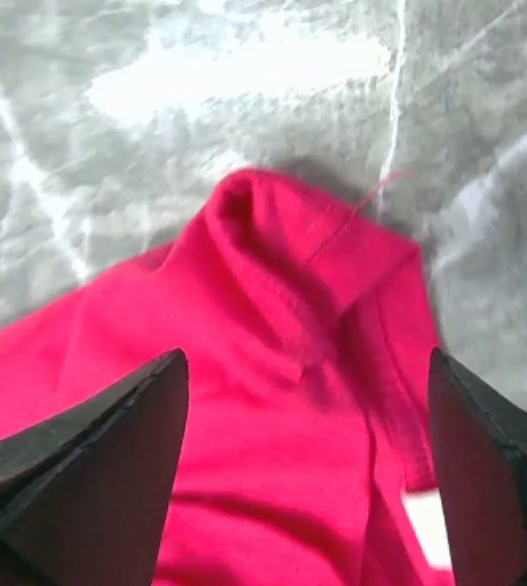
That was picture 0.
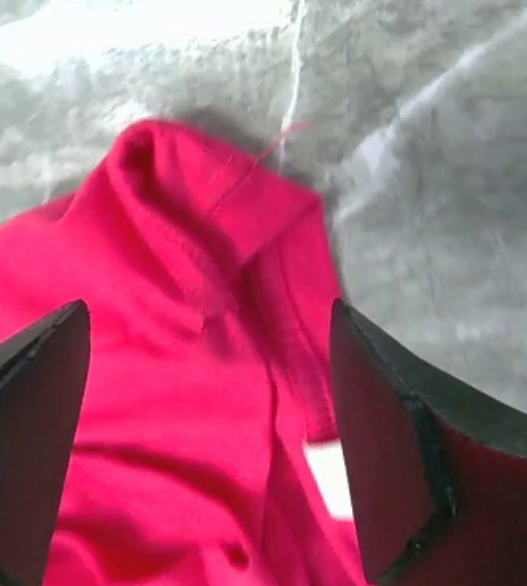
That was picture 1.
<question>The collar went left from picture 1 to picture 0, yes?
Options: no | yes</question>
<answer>no</answer>
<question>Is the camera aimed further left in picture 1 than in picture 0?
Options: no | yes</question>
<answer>no</answer>
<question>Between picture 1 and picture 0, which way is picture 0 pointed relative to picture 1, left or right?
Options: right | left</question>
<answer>left</answer>
